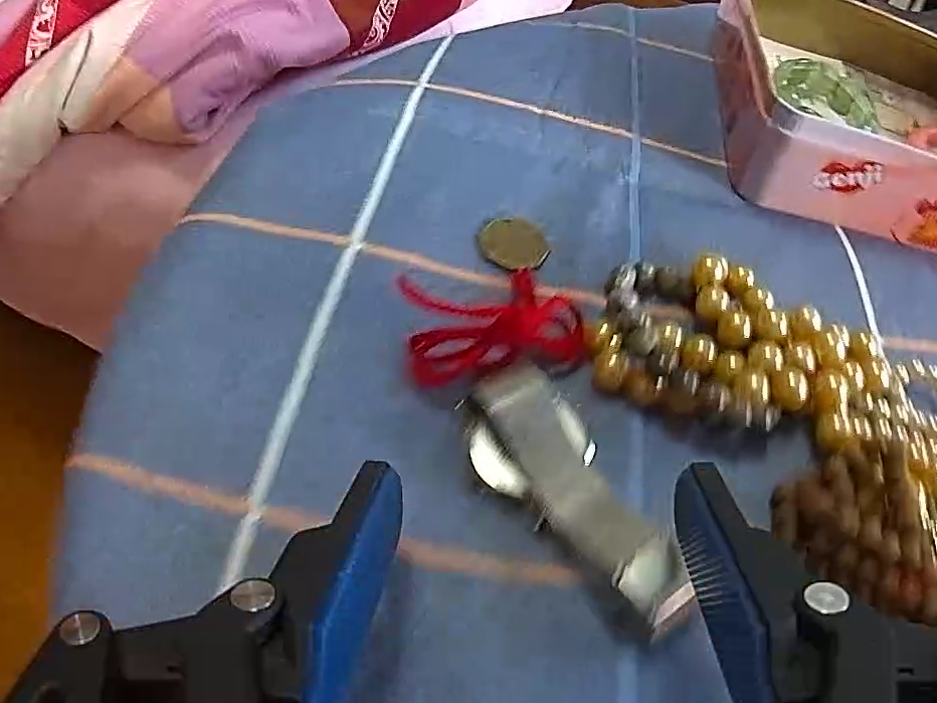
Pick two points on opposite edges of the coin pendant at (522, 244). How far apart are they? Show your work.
Physical size: about 2.4 cm
Edge pixels: (476, 244), (549, 244)
Size in pixels = 549 - 476 = 73 px
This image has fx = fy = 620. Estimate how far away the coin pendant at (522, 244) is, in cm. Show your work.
Depth = focal length * physical size / size in pixels = 620 * 2.4 / 73 = 20.4 cm
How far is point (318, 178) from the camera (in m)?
0.198
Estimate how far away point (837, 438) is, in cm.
15.5
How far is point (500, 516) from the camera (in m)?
0.140
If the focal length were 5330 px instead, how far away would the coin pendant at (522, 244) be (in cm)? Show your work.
Depth = focal length * physical size / size in pixels = 5330 * 2.4 / 73 = 175.2 cm
